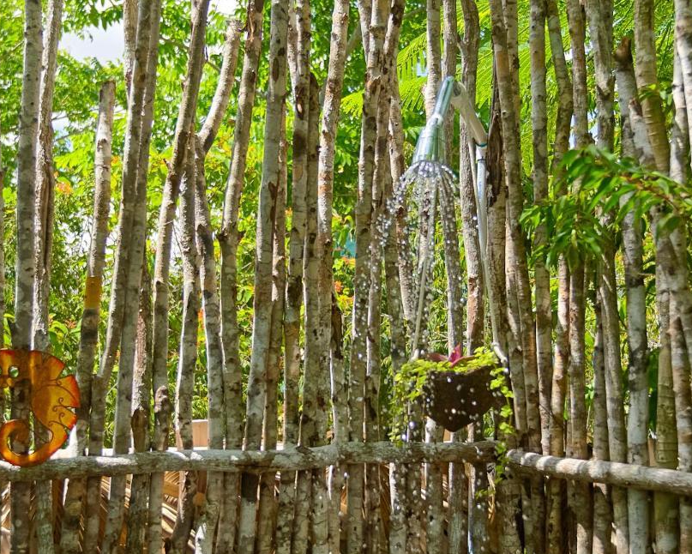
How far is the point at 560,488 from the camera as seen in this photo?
2.05 metres

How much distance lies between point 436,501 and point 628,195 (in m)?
0.87

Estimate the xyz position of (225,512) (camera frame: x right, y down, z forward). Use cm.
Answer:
(-26, 51, 190)

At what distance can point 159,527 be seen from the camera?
186 centimetres

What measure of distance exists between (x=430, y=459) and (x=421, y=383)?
209 mm

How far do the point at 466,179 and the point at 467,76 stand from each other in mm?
290

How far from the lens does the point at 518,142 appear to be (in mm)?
2201

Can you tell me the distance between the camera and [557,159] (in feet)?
6.91

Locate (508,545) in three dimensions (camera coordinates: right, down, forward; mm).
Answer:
(389, 646, 2120)

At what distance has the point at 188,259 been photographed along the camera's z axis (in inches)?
80.8

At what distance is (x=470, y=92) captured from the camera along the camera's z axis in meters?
2.30

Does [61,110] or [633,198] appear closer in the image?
[633,198]

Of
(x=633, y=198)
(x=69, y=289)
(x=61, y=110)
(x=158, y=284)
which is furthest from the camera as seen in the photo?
(x=61, y=110)

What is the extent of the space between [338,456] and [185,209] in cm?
68

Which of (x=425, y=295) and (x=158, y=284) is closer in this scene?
(x=158, y=284)

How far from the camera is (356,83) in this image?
257 inches

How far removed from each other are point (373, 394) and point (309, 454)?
0.25 m

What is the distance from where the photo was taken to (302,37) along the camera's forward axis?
2148 mm

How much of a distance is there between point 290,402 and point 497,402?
517mm

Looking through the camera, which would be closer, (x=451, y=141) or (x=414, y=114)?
(x=451, y=141)

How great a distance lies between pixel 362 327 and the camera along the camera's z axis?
7.05 feet

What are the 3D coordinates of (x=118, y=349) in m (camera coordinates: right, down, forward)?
(-0.51, 0.16, 1.97)

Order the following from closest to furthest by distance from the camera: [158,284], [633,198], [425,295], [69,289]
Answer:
[633,198]
[158,284]
[425,295]
[69,289]
